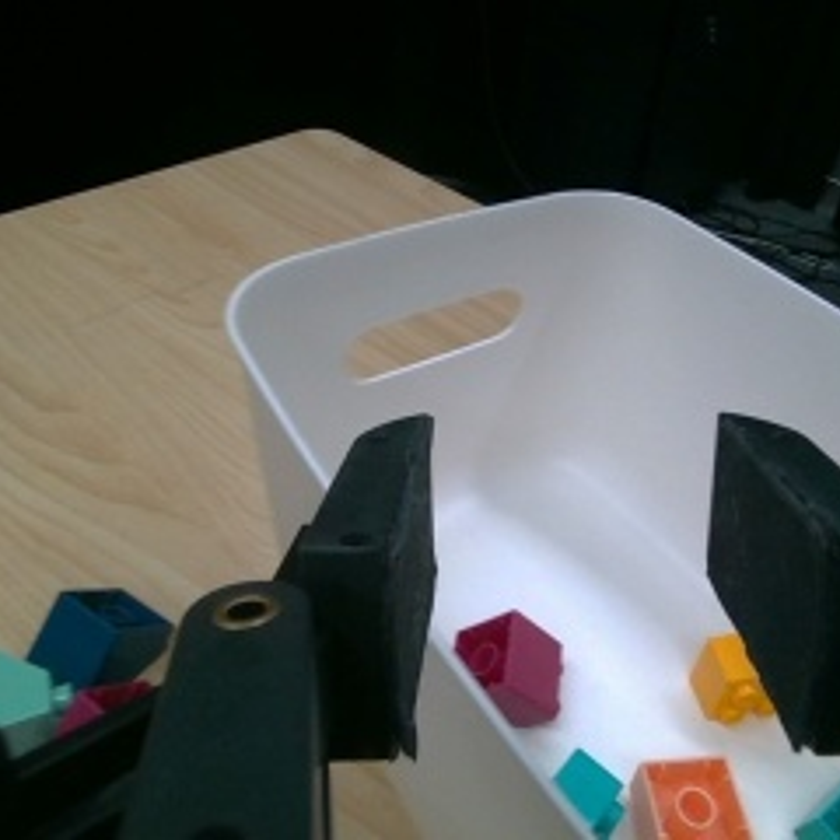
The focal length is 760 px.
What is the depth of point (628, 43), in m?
1.431
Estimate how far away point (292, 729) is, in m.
0.054
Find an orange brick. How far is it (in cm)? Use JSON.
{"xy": [687, 799], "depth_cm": 25.0}
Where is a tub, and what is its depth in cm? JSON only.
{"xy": [295, 376], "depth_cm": 26.8}
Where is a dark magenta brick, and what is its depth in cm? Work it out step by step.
Pixel: (512, 666)
Edges: (486, 620), (558, 714)
Size in the image = sqrt((558 - 486)**2 + (714 - 620)**2) = 118 px
Actual size ~ 4.3 cm
Depth = focal length * actual size / size in the image = 760 * 4.3 / 118 = 27.7 cm
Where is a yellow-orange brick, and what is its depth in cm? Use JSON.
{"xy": [729, 677], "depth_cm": 27.7}
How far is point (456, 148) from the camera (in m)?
1.621
